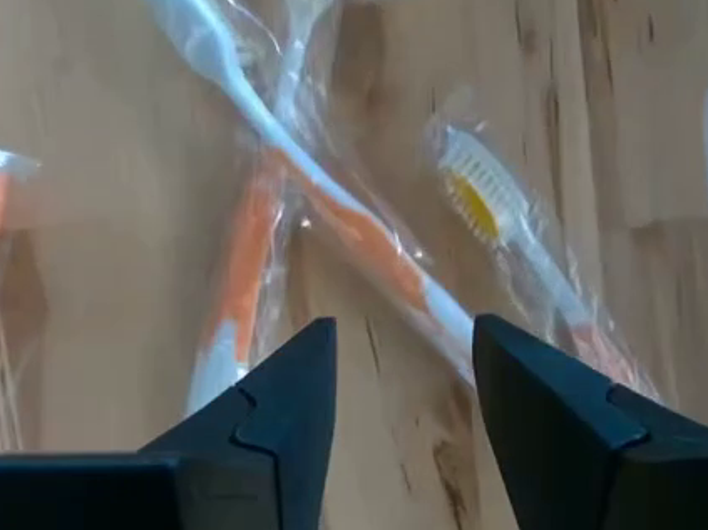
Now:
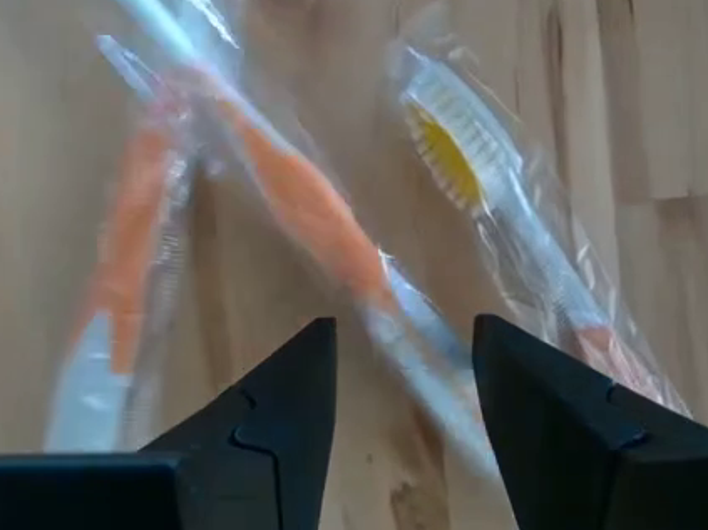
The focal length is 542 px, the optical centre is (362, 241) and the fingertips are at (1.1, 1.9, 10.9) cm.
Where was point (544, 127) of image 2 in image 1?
[545, 179]
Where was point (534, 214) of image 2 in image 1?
[538, 243]
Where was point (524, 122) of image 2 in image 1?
[529, 174]
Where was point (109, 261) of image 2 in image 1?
[232, 284]
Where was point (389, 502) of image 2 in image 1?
[432, 454]
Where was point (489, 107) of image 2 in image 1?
[504, 166]
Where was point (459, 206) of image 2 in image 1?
[483, 241]
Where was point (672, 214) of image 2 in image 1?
[642, 239]
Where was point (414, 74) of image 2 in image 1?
[450, 144]
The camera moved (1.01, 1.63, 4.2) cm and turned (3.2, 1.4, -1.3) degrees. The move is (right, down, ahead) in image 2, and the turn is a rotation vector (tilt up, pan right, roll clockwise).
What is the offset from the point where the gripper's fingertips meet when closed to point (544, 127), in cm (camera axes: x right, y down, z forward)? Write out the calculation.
Match in image 1: (545, 179)
Lens distortion: small
With the camera's turn undone = (545, 179) rotated by (-3.2, -1.4, 1.3) degrees = (531, 214)
Shift in y = 214 − 127 = 87 px
Pixels from centre = 214 − 241 = -27 px
Depth = (focal length × move down − pixels from centre × move ahead) / shift = (542 × 1.63 − (-27) × 4.2) / 87 = (883.46 − (-113.4)) / 87 = 996.86 / 87 = 11.5 cm
Right of the camera = (x − centre x) × depth / focal length = (544 − 362) × 11.5 / 542 = 3.9 cm
Down from the camera = (y − centre y) × depth / focal length = (127 − 241) × 11.5 / 542 = -2.4 cm
From the fingertips = (right, down, depth) − fingertips = (3.9, -2.4, 11.5) − (1.1, 1.9, 10.9) = (2.8, -4.3, 0.6) cm
Between the fingers? no
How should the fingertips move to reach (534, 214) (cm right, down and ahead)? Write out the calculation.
Match in image 1: (538, 243)
Lens distortion: small
With the camera's turn undone = (538, 243) rotated by (-3.2, -1.4, 1.3) degrees = (523, 277)
Shift in y = 277 − 214 = 63 px
Pixels from centre = 277 − 241 = 36 px
Depth = (focal length × move down − pixels from centre × move ahead) / shift = (542 × 1.63 − 36 × 4.2) / 63 = (883.46 − 151.2) / 63 = 732.26 / 63 = 11.6 cm
Right of the camera = (x − centre x) × depth / focal length = (534 − 362) × 11.6 / 542 = 3.7 cm
Down from the camera = (y − centre y) × depth / focal length = (214 − 241) × 11.6 / 542 = -0.6 cm
From the fingertips = (right, down, depth) − fingertips = (3.7, -0.6, 11.6) − (1.1, 1.9, 10.9) = (2.6, -2.5, 0.7) cm
Between the fingers? no
